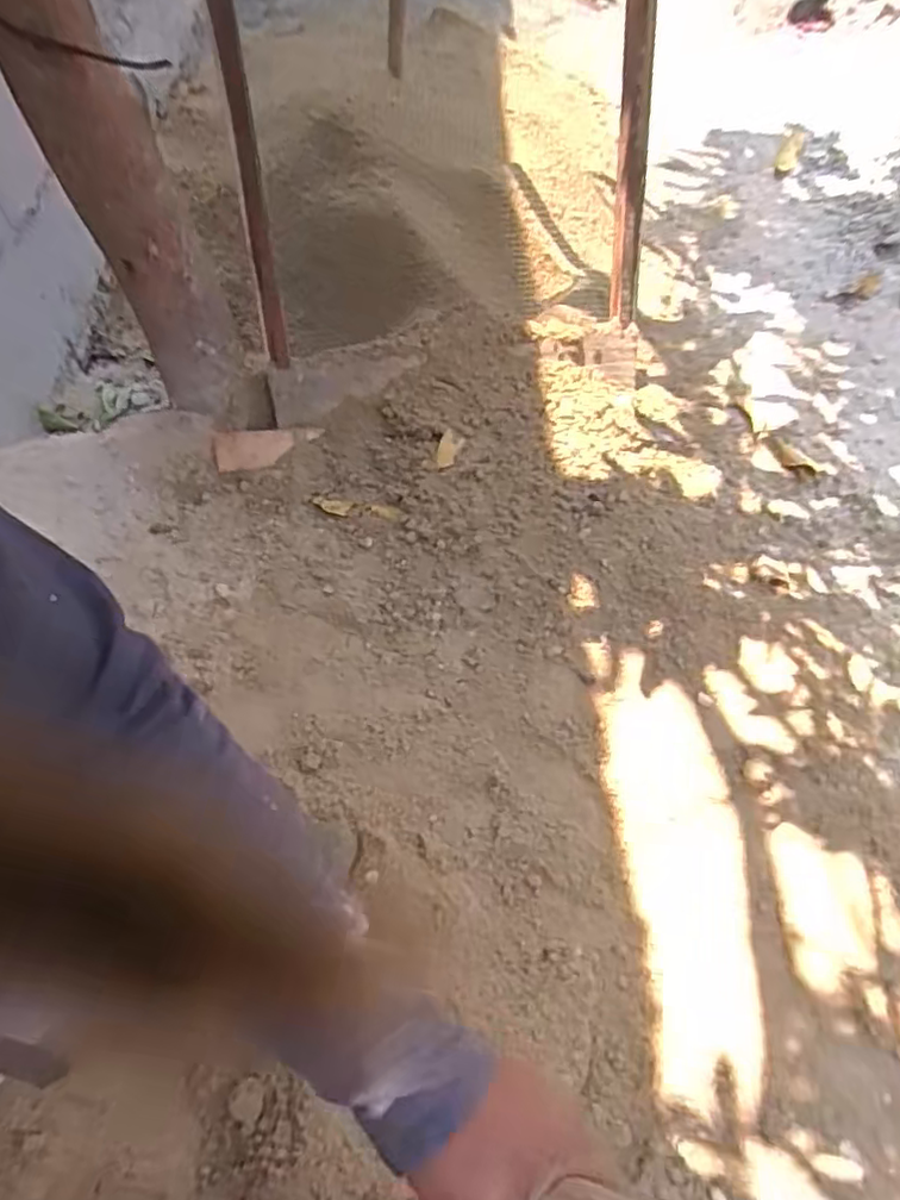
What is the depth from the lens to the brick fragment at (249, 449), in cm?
169.1
